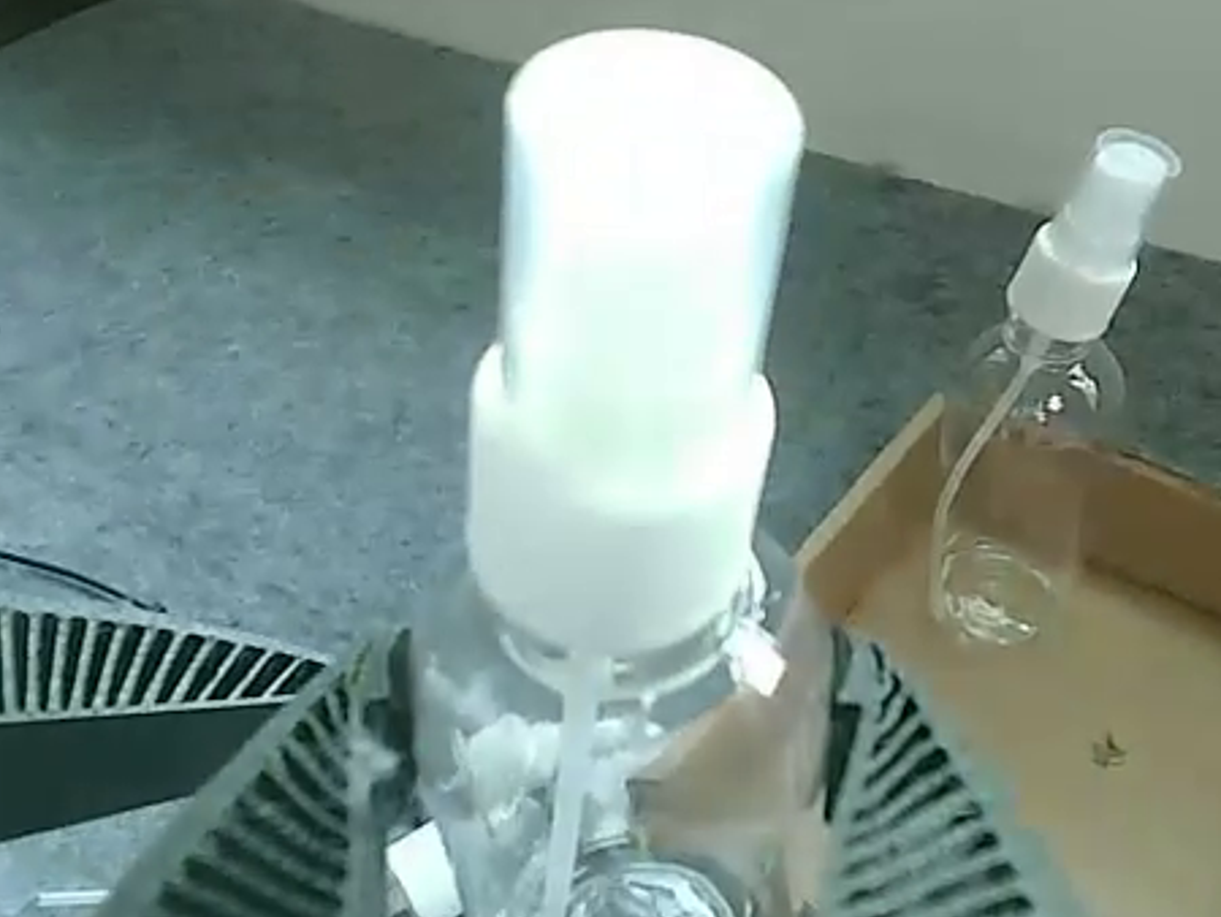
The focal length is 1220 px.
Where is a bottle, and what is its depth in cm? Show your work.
Position in the image: (1037, 392)
Edges: (964, 364), (1121, 404)
Size in the image = √((1121 − 964)² + (404 − 364)²) = 162 px
Physical size ≈ 3.7 cm
Distance = focal length × physical size ÷ size in the image = 1220 × 3.7 ÷ 162 = 27.9 cm
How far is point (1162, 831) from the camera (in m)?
0.297
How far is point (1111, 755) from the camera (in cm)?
31.1
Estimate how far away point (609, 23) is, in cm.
54.5
